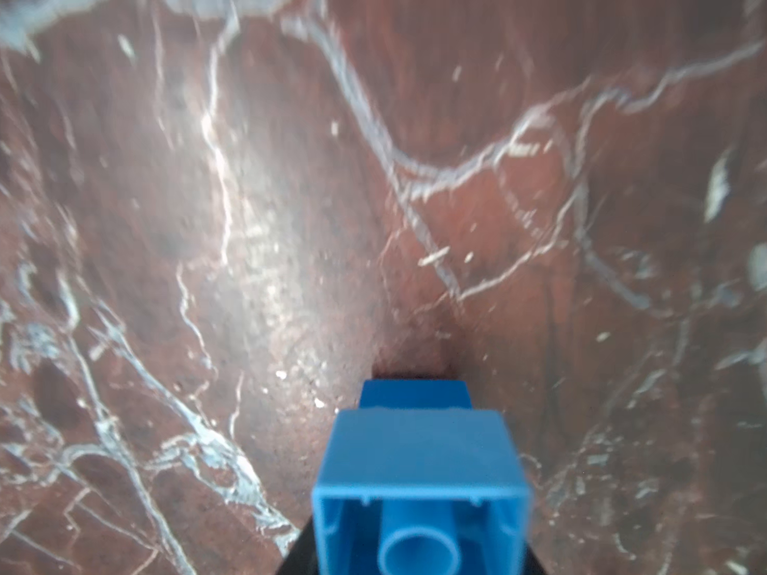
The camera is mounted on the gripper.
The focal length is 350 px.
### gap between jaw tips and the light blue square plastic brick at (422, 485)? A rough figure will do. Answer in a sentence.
The gap between the jaw tips and the light blue square plastic brick at (422, 485) is about 5 cm.

